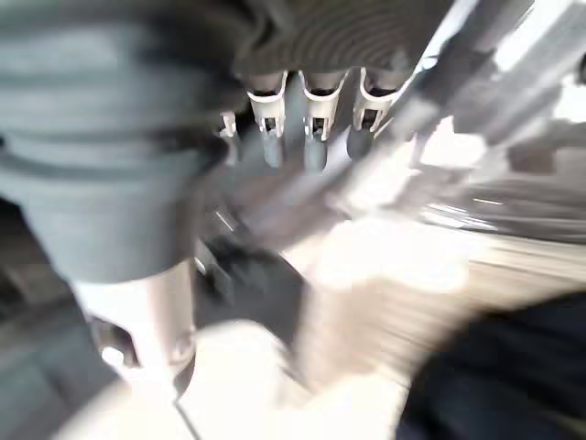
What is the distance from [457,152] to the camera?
216 mm

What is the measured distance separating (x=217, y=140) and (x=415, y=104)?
200 millimetres

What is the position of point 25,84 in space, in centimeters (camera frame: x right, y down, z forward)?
(-3.8, -2.2, 4.2)

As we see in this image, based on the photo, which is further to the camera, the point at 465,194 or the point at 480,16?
the point at 465,194

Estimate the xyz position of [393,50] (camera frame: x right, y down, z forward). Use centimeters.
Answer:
(2.8, -4.5, 7.1)

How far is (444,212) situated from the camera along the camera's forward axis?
241 millimetres

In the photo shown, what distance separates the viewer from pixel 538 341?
0.656 ft

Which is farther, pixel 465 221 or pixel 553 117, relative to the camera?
pixel 465 221

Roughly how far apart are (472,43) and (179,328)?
226mm

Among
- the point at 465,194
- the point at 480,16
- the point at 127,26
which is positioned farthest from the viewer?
the point at 465,194

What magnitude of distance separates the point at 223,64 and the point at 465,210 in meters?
0.241

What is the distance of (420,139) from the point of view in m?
0.221

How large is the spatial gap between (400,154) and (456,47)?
7.5 centimetres

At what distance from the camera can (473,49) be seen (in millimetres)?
178

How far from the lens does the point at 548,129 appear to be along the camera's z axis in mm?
181

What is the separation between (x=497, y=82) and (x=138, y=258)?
0.230 meters

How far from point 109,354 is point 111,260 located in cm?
2.8

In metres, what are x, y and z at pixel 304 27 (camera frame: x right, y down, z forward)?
(0.005, -0.040, 0.057)

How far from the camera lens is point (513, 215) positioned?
216mm

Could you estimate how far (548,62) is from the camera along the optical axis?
0.166 meters

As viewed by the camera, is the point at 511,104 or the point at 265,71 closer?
the point at 265,71

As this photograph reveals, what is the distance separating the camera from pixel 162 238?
0.064 metres

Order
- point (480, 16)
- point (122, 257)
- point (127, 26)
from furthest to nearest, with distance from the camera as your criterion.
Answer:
1. point (480, 16)
2. point (122, 257)
3. point (127, 26)
